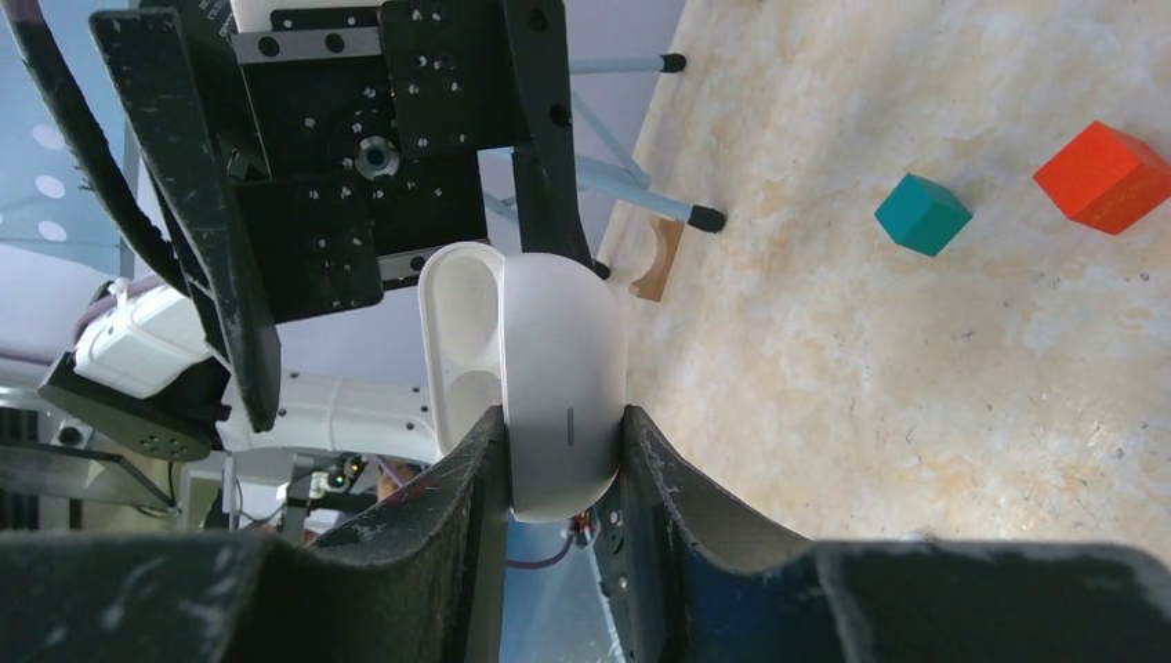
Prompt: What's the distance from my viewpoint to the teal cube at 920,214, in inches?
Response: 10.4

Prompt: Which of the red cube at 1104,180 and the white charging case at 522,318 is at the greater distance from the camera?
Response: red cube

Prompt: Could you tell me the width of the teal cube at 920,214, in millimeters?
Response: 34

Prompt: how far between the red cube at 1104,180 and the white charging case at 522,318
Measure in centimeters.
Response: 20.7

